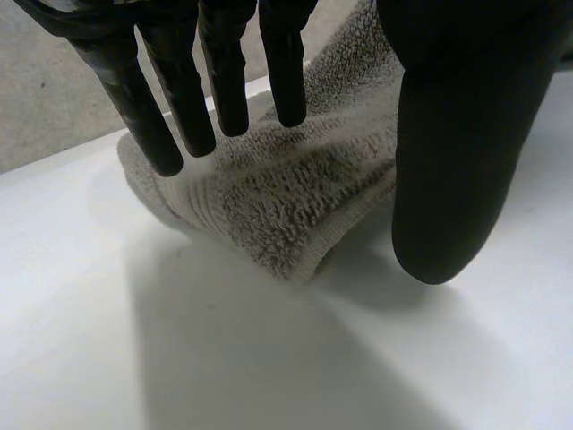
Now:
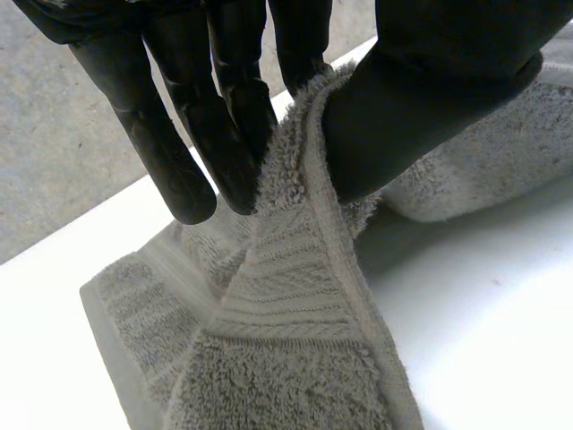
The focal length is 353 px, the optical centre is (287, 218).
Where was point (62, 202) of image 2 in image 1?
[13, 144]
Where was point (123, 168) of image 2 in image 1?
[88, 120]
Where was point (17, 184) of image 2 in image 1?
out of view
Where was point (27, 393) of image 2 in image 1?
out of view
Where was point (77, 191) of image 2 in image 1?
[32, 134]
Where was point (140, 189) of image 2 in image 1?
[100, 143]
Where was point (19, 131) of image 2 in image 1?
out of view
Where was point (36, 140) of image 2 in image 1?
out of view
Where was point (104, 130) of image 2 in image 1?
[73, 74]
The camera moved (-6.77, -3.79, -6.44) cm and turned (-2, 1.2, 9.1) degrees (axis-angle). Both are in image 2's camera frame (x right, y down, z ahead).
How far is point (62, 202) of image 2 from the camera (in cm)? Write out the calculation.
Same point in image 1: (13, 144)
Lens distortion: small
Without the rotation = (13, 144) rotated by (2, -1.2, -9.1) degrees = (-10, 176)
Disparity in x = -10 - 62 = -72 px
Pixels from centre = -10 - 287 = -297 px
Depth = (focal length × move right - pixels from centre × move ahead) / disparity = (353 × (-6.77) - (-297) × (-6.44)) / (-72) = (-2389.81 - 1912.68) / (-72) = -4302.49 / (-72) = 59.8 cm
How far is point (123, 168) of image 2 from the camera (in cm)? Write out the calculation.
Same point in image 1: (88, 120)
Lens distortion: small
Without the rotation = (88, 120) rotated by (2, -1.2, -9.1) degrees = (62, 139)
Disparity in x = 62 - 123 = -61 px
Pixels from centre = 62 - 287 = -225 px
Depth = (focal length × move right - pixels from centre × move ahead) / disparity = (353 × (-6.77) - (-225) × (-6.44)) / (-61) = (-2389.81 - 1449) / (-61) = -3838.81 / (-61) = 62.9 cm
